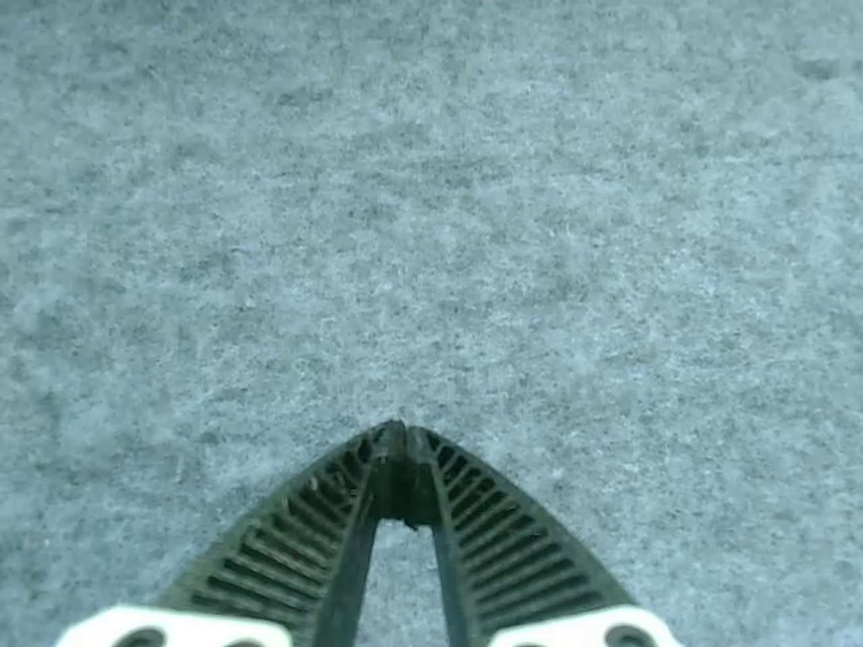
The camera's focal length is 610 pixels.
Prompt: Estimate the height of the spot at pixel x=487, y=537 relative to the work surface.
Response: about 5.9 cm

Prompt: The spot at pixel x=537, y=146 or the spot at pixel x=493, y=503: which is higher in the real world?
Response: the spot at pixel x=493, y=503

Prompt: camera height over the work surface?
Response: about 15.7 cm

